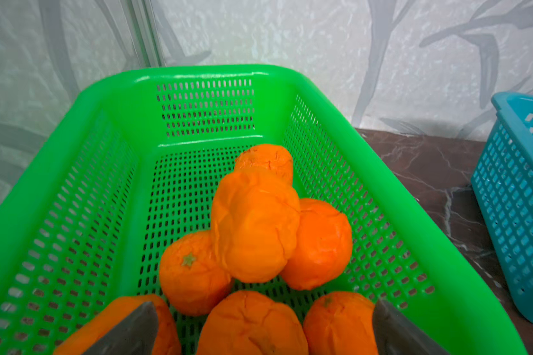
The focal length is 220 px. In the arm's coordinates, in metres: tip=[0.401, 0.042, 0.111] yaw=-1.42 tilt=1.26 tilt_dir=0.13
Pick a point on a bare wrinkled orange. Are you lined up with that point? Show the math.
Bare wrinkled orange: pixel (253, 346)
Going straight down, the gripper lands at: (260, 334)
Error right in the picture: about -0.004 m
Error up in the picture: about -0.005 m
Picture right, in the arm's axes = (cos(yaw), sin(yaw)) = (cos(-1.42), sin(-1.42)) = (0.150, -0.989)
Picture up, in the arm's axes = (-sin(yaw), cos(yaw)) = (0.989, 0.150)
Move = error right * picture right + error up * picture up = -0.004 * (0.150, -0.989) + (-0.005) * (0.989, 0.150) = (-0.006, 0.003) m
New position = tip + move = (0.401, 0.042) + (-0.006, 0.003) = (0.395, 0.045) m
Length of the move = sqrt((-0.006)^2 + 0.003^2) = 0.007 m
Lined up (within 0.02 m)? 0.007 < 0.02, so yes
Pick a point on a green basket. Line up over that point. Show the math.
Green basket: pixel (113, 191)
Going straight down, the gripper lands at: (260, 334)
Error right in the picture: about -0.151 m
Error up in the picture: about 0.125 m
Picture right, in the arm's axes = (cos(yaw), sin(yaw)) = (cos(-1.42), sin(-1.42)) = (0.150, -0.989)
Picture up, in the arm's axes = (-sin(yaw), cos(yaw)) = (0.989, 0.150)
Move = error right * picture right + error up * picture up = -0.151 * (0.150, -0.989) + 0.125 * (0.989, 0.150) = (0.101, 0.168) m
New position = tip + move = (0.401, 0.042) + (0.101, 0.168) = (0.502, 0.210) m
Length of the move = sqrt(0.101^2 + 0.168^2) = 0.196 m
Lined up to begin with (within 0.02 m)? 0.196 >= 0.02, so no
